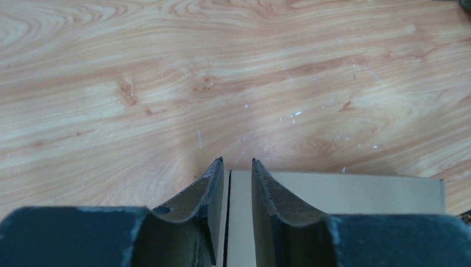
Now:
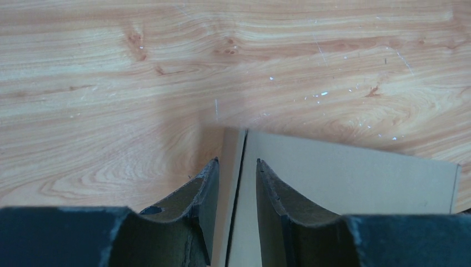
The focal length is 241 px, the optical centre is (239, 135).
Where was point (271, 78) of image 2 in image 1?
[246, 106]
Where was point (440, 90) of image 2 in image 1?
[415, 97]
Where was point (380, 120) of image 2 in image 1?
[358, 131]
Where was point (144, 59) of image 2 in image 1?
[134, 103]
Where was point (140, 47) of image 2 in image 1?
[131, 94]
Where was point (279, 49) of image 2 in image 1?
[251, 80]
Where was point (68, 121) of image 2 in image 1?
[76, 161]
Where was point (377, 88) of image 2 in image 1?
[350, 102]
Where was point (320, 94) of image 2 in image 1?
[294, 114]
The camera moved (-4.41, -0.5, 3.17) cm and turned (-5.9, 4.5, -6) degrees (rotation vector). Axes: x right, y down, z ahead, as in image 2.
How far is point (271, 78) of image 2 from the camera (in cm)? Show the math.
Match in image 1: (246, 106)
Lens distortion: small
Without the rotation = (246, 106) rotated by (5.9, -4.5, 6) degrees = (231, 80)
Disparity in x = 231 - 271 = -40 px
Pixels from centre = 231 - 239 = -8 px
Depth = (focal length × move right - pixels from centre × move ahead) / disparity = (241 × (-4.41) - (-8) × 3.17) / (-40) = (-1062.81 - (-25.36)) / (-40) = -1037.45 / (-40) = 25.9 cm
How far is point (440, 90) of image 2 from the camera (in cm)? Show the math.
Match in image 1: (415, 97)
Lens distortion: small
Without the rotation = (415, 97) rotated by (5.9, -4.5, 6) degrees = (394, 91)
Disparity in x = 394 - 440 = -46 px
Pixels from centre = 394 - 239 = 155 px
Depth = (focal length × move right - pixels from centre × move ahead) / disparity = (241 × (-4.41) - 155 × 3.17) / (-46) = (-1062.81 - 491.35) / (-46) = -1554.16 / (-46) = 33.8 cm
